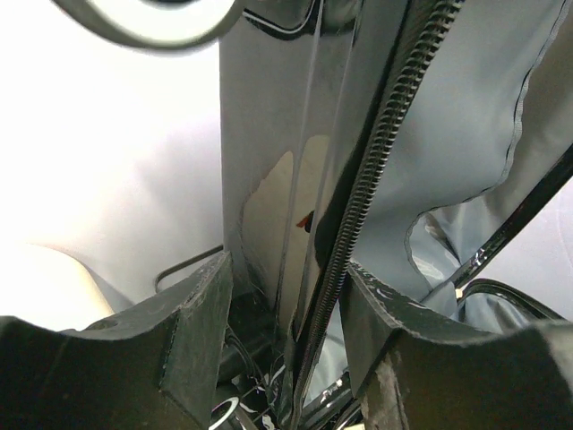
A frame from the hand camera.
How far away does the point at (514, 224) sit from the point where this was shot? Roughly 46.6 cm.
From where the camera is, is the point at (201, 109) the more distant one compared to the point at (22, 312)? Yes.
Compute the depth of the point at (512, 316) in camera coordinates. Roughly 50.3 cm.
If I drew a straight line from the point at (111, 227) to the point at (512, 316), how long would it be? Roughly 54.2 cm.
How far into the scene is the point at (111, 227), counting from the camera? Roughly 32.9 cm.
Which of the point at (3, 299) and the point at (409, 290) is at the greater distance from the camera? The point at (409, 290).
